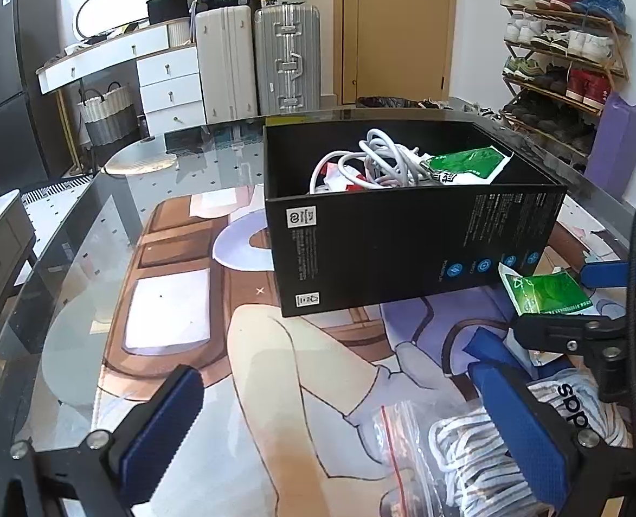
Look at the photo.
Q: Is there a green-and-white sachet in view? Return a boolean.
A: True
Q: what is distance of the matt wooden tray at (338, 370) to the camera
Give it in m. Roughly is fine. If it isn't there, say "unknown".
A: unknown
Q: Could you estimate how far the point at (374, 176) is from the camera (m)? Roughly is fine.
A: 0.20 meters.
